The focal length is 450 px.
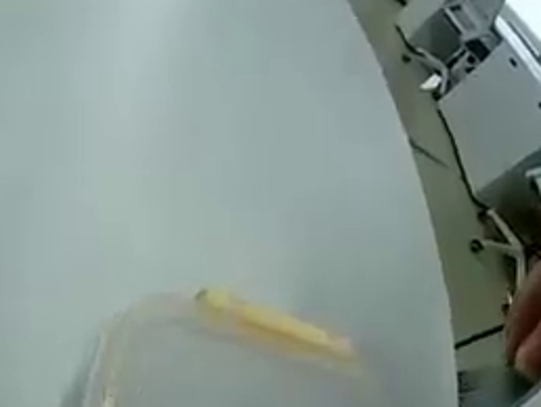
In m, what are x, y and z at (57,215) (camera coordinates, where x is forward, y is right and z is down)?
(0.202, -0.103, 0.002)

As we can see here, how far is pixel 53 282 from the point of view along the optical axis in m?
0.182

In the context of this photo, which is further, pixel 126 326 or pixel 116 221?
pixel 116 221

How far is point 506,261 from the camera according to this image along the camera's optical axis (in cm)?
241.4

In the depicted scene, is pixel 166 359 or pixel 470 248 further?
pixel 470 248

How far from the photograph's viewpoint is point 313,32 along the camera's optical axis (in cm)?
48.8

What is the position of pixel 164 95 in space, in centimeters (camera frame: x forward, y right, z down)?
(29.3, -6.7, -7.6)

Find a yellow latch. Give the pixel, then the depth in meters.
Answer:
[271,322], 0.230 meters

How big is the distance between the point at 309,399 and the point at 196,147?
6.48 inches

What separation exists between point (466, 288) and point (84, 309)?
207.5 centimetres

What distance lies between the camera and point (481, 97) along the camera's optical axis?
2.571 metres

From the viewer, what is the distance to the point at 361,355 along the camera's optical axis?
26.1 cm

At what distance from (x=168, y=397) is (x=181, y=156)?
0.474ft

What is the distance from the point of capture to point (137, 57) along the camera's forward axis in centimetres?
30.4

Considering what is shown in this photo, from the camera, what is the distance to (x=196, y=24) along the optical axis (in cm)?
37.1

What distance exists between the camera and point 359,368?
0.835 feet

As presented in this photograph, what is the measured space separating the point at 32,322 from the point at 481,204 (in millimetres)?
2735

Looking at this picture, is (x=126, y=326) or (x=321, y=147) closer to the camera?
(x=126, y=326)
